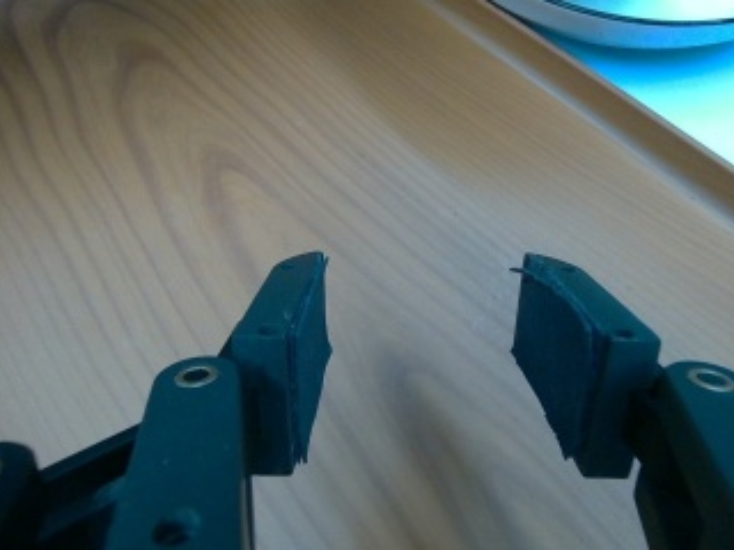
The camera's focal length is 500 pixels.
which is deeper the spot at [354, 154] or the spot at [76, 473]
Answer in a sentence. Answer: The spot at [354, 154] is more distant.
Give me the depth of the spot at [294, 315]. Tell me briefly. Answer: Approximately 8.1 centimetres.
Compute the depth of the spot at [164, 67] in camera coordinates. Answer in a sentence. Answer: Its depth is about 20.6 centimetres.
